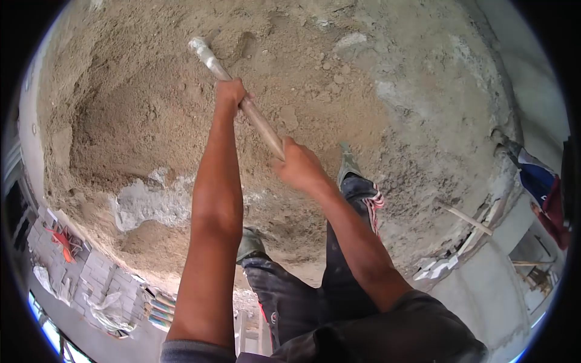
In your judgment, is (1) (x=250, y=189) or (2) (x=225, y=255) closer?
(2) (x=225, y=255)

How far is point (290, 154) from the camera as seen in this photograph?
34.4 cm

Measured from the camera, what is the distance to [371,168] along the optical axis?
3.172ft

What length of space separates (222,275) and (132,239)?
1272mm

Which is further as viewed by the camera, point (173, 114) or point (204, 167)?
point (173, 114)

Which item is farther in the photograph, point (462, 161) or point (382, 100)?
point (462, 161)

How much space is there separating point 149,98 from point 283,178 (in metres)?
0.76

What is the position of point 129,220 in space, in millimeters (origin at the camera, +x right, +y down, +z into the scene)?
(-827, 185, 671)

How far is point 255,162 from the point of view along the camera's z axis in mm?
634

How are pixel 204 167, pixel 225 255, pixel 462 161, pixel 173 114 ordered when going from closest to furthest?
pixel 225 255 → pixel 204 167 → pixel 173 114 → pixel 462 161

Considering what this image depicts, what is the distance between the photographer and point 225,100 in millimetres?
330

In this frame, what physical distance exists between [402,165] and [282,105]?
0.78 meters

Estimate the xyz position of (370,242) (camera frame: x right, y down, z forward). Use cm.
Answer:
(13.9, 10.2, 29.4)

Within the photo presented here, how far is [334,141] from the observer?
2.168ft

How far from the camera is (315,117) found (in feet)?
2.00

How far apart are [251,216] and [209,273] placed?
61.8 cm

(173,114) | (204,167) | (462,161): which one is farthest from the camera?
(462,161)

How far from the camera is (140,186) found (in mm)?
731

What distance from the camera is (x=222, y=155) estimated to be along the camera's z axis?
300 millimetres

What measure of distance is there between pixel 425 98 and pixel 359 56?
1.325ft

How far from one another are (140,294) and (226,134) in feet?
10.27

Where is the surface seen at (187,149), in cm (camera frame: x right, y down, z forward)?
(-47.7, -16.3, 75.9)

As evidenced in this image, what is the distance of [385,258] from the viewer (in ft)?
0.94
